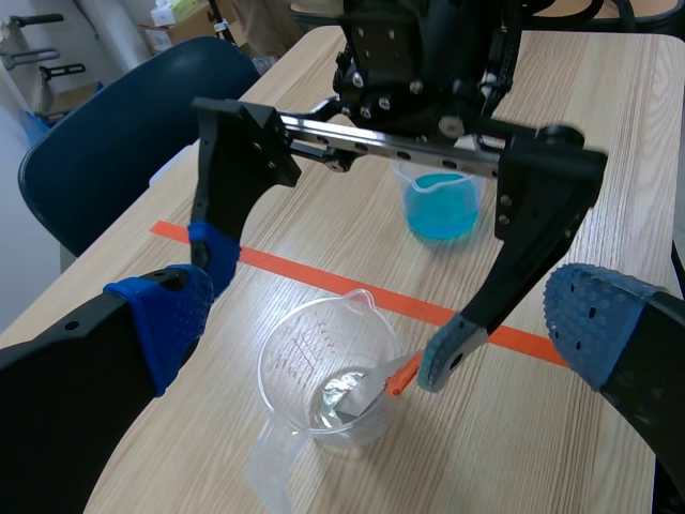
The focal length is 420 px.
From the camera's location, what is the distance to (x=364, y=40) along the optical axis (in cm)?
15.8

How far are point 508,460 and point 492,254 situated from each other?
18.6 centimetres

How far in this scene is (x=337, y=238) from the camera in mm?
454

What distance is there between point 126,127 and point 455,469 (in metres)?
0.640

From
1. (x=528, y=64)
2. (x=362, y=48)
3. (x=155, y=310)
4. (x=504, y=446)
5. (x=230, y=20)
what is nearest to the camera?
(x=155, y=310)

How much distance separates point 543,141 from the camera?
0.449ft

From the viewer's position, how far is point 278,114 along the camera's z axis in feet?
0.648

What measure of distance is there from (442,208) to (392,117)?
216 millimetres

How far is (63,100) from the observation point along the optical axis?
203.0 cm

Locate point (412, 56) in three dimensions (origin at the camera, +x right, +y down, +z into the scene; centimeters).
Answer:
(2.5, -7.7, 15.5)

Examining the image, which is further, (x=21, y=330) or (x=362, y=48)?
(x=21, y=330)

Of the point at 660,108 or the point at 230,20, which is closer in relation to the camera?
the point at 660,108

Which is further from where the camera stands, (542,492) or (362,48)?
(542,492)

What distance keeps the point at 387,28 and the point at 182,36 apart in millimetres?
2140

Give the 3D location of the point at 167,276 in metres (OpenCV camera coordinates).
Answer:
(-0.041, 0.003, 0.096)

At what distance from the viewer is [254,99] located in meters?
0.676

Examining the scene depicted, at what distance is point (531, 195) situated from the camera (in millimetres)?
136

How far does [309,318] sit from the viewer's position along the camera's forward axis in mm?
305

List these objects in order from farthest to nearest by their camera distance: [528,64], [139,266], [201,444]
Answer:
[528,64], [139,266], [201,444]

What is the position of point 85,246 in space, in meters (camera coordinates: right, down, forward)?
(-0.358, -0.025, 0.573)

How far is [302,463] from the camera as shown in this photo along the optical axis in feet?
1.043

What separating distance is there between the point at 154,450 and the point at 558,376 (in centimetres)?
33.1

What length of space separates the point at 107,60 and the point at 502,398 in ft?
8.421
